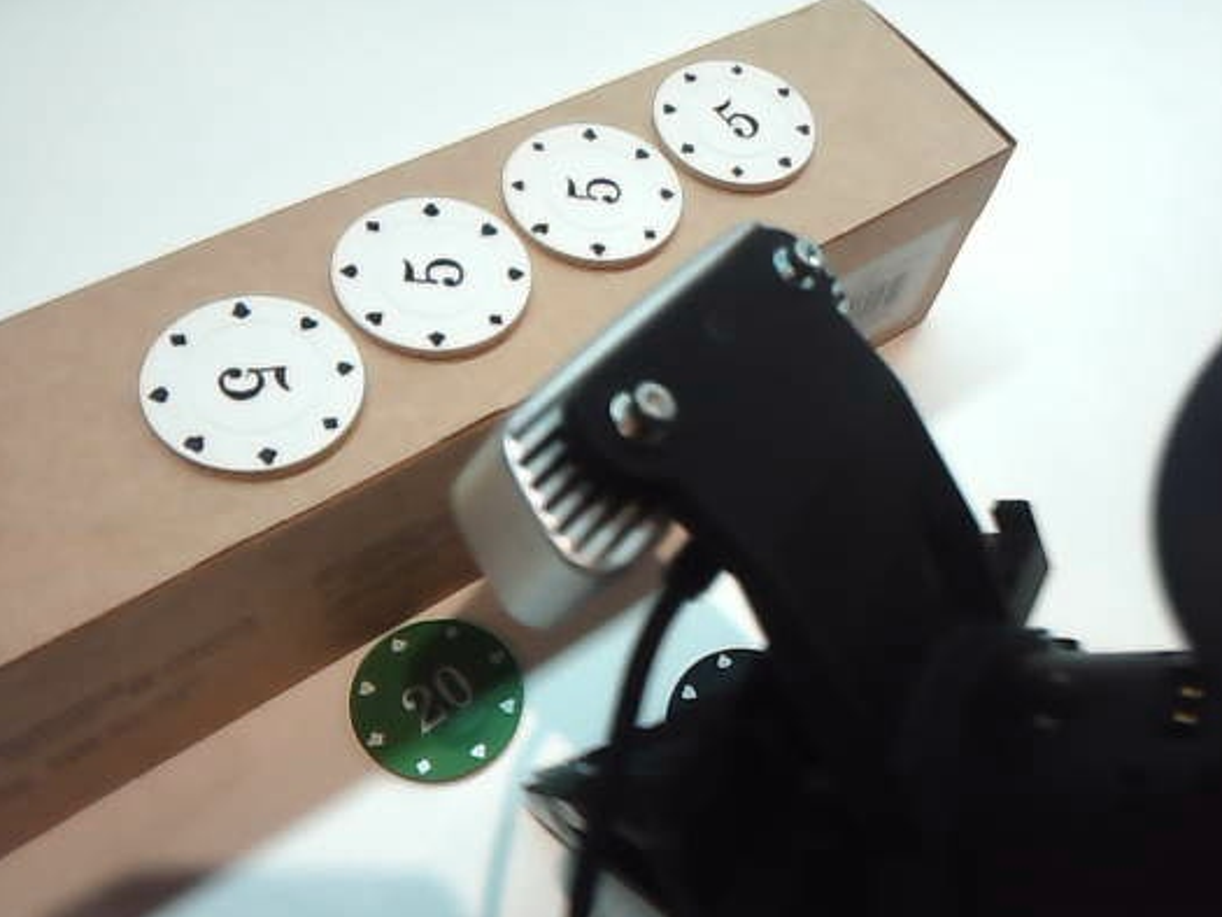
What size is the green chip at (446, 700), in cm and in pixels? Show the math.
Actual size ≈ 3.8 cm
Edges: (350, 700), (522, 700)
Size in the image = 522 - 350 = 172 px
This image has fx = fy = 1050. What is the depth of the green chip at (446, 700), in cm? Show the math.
Depth = focal length × actual size / size in the image = 1050 × 3.8 / 172 = 23.2 cm
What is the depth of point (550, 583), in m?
0.126
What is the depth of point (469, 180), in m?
0.227
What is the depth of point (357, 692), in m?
0.241
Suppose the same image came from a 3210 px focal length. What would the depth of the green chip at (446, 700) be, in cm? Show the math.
Depth = focal length × actual size / size in the image = 3210 × 3.8 / 172 = 70.9 cm
